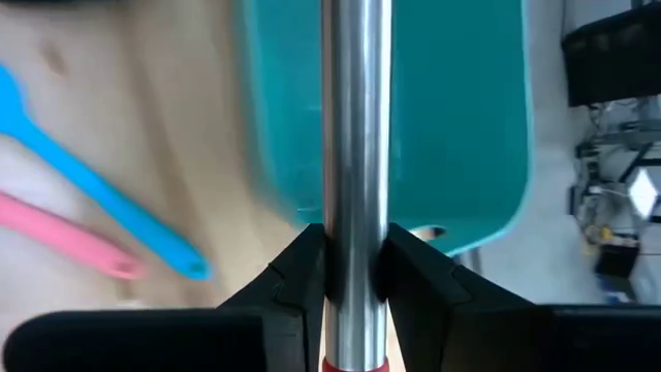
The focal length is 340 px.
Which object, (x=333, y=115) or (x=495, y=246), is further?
(x=495, y=246)

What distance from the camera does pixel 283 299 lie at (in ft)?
0.199

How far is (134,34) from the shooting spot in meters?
0.226

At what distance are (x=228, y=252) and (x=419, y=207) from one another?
174mm

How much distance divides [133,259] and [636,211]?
299.3cm

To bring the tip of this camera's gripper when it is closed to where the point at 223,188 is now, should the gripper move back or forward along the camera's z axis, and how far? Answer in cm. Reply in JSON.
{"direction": "forward", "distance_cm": 16.5}

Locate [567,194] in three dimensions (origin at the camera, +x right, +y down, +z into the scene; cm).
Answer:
(153.0, 6.9, 213.0)

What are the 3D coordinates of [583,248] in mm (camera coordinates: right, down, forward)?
(1726, 438, 2255)

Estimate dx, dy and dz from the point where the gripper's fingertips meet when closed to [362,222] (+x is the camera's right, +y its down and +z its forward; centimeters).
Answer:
(-0.1, -0.8, -1.7)

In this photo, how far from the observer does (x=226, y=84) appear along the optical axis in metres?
0.265

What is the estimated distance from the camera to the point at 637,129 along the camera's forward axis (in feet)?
7.030

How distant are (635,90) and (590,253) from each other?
1102 mm

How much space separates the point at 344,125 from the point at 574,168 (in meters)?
2.639

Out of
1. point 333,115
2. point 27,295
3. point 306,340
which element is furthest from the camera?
point 27,295

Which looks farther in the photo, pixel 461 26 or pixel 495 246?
pixel 495 246

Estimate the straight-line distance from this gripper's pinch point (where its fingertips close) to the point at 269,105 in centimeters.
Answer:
18.9

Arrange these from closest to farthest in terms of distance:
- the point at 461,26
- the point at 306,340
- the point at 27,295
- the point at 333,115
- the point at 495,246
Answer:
the point at 306,340, the point at 333,115, the point at 27,295, the point at 461,26, the point at 495,246

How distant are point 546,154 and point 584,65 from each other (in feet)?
1.958

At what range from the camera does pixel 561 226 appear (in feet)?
6.880

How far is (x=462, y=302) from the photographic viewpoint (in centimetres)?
5.9

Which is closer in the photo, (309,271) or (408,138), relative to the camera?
(309,271)

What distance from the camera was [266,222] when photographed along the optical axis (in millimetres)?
299

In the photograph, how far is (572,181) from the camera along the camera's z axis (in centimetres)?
216.7

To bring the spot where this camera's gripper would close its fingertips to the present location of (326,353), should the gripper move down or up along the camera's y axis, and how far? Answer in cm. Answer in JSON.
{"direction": "down", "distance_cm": 3.4}

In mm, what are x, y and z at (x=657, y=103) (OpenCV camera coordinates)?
(2022, -492, 2047)

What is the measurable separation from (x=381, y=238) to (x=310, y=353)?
0.037 m

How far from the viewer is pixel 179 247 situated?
0.851 ft
